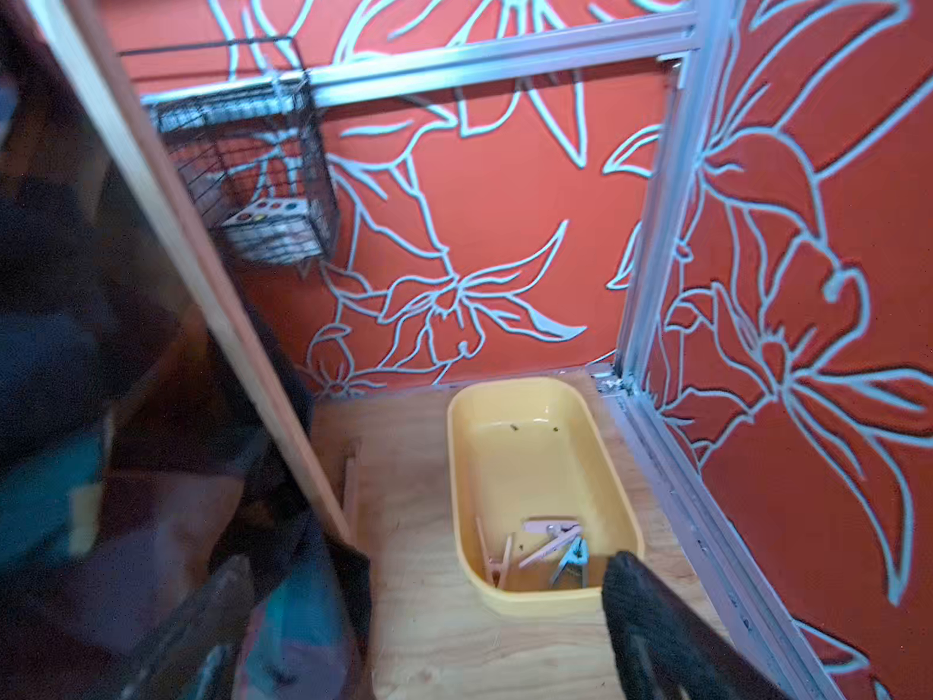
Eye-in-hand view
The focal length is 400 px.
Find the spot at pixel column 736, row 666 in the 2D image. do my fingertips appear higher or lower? Higher
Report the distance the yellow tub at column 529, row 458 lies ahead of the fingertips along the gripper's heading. 32.4 cm
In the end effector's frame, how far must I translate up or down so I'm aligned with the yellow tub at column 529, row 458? 24.8 cm down
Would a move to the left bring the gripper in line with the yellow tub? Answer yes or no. No
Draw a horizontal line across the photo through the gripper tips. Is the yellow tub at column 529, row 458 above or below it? Above
